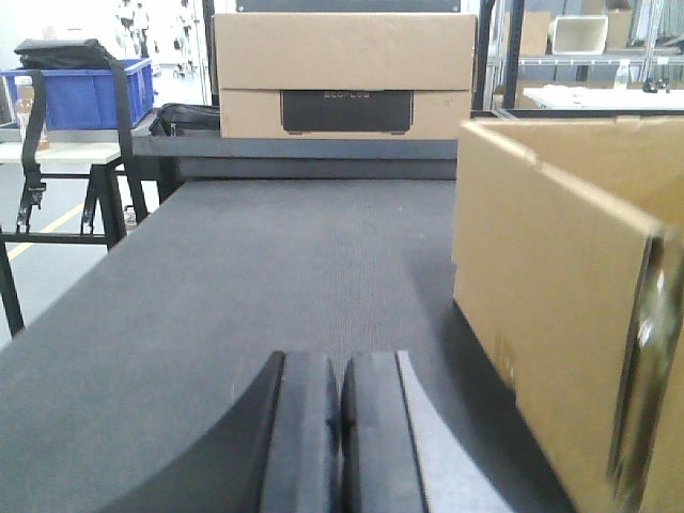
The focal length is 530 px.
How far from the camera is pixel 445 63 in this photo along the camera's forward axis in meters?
0.99

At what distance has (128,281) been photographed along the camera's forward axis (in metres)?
0.65

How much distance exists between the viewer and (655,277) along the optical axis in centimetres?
23.7

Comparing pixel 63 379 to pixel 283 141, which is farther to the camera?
pixel 283 141

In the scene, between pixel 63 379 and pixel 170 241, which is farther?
pixel 170 241

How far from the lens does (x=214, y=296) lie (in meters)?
0.61

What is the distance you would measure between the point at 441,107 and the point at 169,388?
76.3cm

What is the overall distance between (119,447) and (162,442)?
0.03m

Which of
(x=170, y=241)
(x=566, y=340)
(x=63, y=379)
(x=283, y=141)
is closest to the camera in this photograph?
(x=566, y=340)

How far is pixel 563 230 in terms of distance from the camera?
0.31 meters

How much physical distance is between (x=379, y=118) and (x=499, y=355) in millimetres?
656

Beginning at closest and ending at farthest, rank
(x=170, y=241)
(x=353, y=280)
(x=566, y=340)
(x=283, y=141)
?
(x=566, y=340) < (x=353, y=280) < (x=170, y=241) < (x=283, y=141)

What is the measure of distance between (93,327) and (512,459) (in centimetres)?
41.4

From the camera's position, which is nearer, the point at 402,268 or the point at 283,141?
the point at 402,268

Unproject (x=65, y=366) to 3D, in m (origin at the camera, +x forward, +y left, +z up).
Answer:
(0.483, 0.239, -0.120)

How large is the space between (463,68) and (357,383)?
39.09 inches

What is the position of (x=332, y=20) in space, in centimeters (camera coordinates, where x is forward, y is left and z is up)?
(95.5, -0.8, 38.7)

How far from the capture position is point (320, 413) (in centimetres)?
8.3

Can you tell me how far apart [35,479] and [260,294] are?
0.960 ft

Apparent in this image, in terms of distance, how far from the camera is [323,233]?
0.79m

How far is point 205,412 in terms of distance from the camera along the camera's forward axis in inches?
16.62

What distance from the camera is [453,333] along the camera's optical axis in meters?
0.52

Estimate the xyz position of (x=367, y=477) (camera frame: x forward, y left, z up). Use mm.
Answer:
(69, -5, -32)
